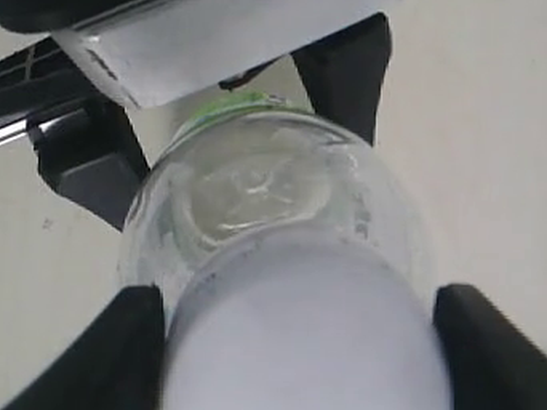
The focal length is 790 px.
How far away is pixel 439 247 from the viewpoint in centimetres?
33.5

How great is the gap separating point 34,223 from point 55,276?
2.3 cm

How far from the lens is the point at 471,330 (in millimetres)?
102

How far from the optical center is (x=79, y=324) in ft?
1.064

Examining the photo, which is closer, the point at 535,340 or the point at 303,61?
the point at 303,61

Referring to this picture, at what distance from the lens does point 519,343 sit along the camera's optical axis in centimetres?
9.7

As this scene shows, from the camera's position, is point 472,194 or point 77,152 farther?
point 472,194

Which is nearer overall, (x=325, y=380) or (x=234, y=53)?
(x=325, y=380)

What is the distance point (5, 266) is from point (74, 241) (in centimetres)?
2.8

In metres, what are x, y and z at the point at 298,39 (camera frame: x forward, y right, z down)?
(0.147, 0.005, -0.031)

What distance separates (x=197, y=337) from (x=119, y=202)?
12.1cm

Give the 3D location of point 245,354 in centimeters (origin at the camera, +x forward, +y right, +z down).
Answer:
(10.2, -0.4, 1.9)

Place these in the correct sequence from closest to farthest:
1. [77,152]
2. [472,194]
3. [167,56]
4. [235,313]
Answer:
1. [235,313]
2. [167,56]
3. [77,152]
4. [472,194]

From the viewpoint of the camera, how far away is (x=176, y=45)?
0.448ft

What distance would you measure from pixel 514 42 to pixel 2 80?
0.220 m

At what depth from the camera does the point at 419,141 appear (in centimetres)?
33.4

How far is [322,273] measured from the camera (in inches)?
4.08

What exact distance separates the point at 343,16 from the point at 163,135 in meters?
0.182

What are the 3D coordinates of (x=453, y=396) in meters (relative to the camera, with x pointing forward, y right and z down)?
(0.107, 0.024, 0.025)

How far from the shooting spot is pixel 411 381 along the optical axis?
4.10 inches

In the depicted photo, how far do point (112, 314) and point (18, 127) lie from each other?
122 millimetres

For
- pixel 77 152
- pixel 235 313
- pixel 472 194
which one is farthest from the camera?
pixel 472 194

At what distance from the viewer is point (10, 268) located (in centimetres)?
32.2
